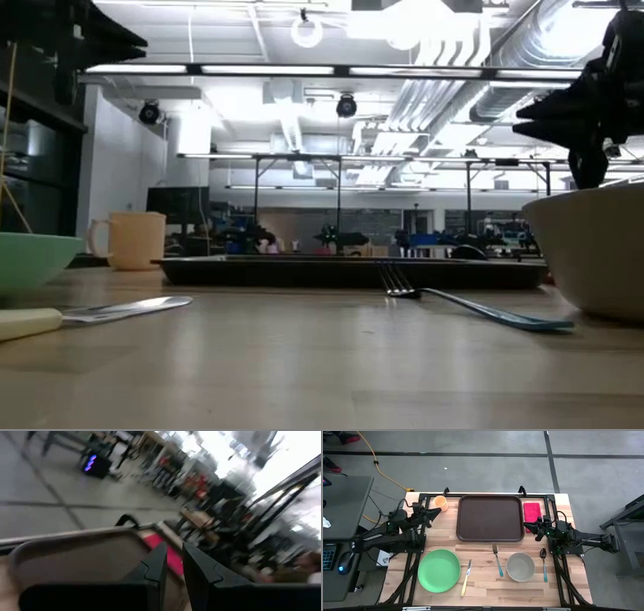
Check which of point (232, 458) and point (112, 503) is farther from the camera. point (232, 458)
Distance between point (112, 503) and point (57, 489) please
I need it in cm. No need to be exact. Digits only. 82
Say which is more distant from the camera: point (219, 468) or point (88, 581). point (219, 468)
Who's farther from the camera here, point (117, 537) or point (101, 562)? point (117, 537)
